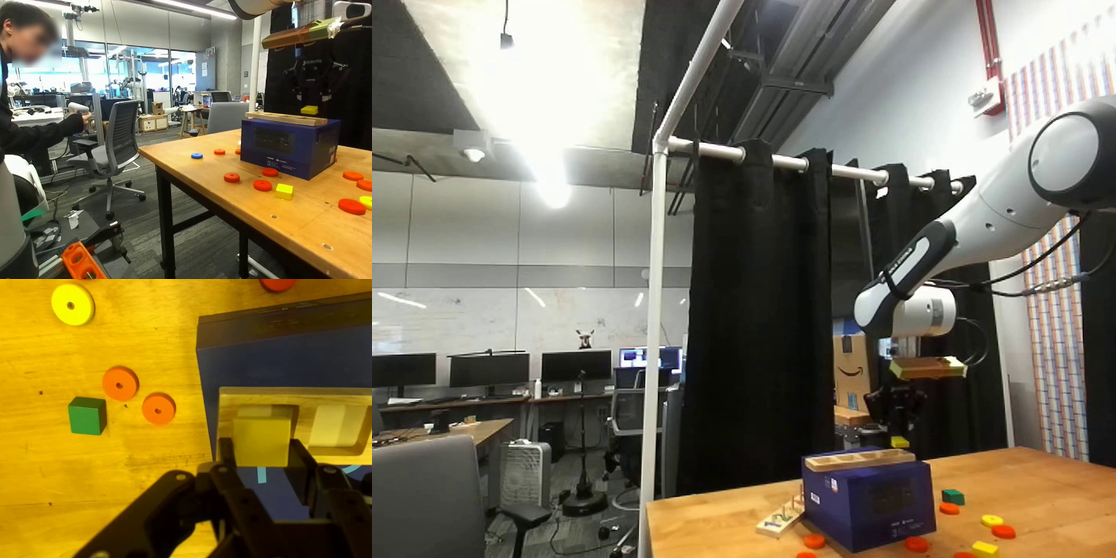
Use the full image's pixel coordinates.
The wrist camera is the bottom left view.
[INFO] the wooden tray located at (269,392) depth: 17.3 cm
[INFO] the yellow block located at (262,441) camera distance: 15.3 cm
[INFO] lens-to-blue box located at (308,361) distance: 17.2 cm
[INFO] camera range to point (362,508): 8.9 cm
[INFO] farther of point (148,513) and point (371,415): point (371,415)
